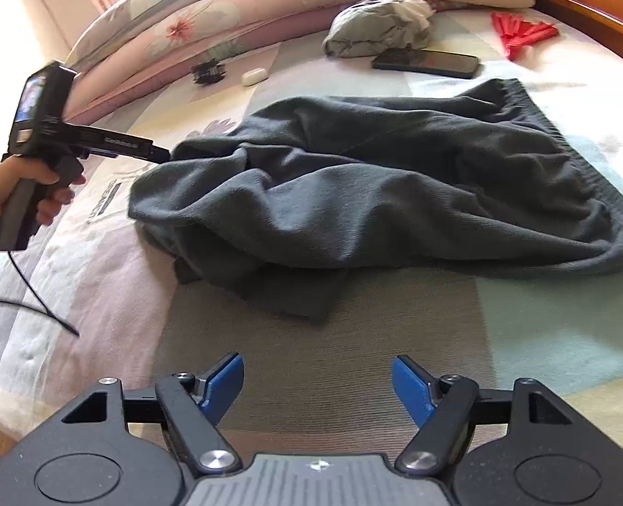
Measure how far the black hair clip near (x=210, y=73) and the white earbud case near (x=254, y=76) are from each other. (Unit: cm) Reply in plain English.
It's about 18 cm.
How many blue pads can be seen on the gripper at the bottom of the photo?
Two
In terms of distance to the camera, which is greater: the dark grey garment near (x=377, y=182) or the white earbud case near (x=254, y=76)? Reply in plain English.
It would be the white earbud case.
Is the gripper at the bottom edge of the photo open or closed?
Open
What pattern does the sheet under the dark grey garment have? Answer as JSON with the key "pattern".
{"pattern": "large checks"}
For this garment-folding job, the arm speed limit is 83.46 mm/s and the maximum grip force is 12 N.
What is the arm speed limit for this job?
83.46 mm/s
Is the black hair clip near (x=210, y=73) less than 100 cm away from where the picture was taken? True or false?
true
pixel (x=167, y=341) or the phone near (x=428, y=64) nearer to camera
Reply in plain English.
I'd say pixel (x=167, y=341).
